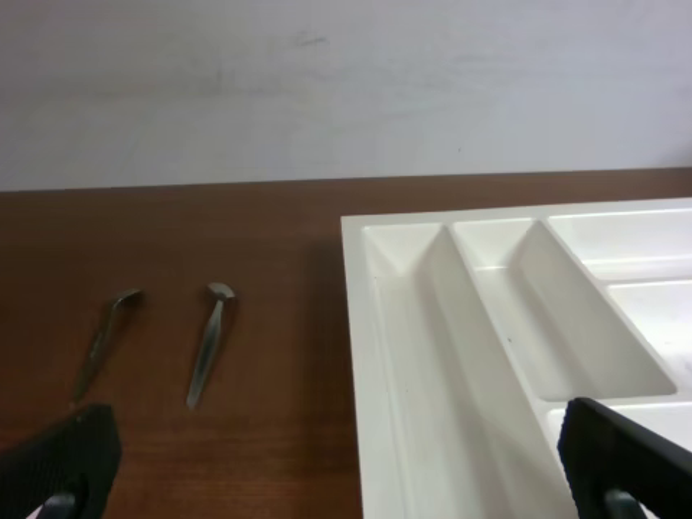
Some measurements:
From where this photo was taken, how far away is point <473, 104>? around 57.6 centimeters
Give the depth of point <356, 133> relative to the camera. around 59.2 centimeters
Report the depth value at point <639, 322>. around 34.5 centimeters
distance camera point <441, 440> around 29.4 centimeters
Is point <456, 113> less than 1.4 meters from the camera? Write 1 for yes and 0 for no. 1
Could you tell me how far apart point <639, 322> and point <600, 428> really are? around 31.4 centimeters
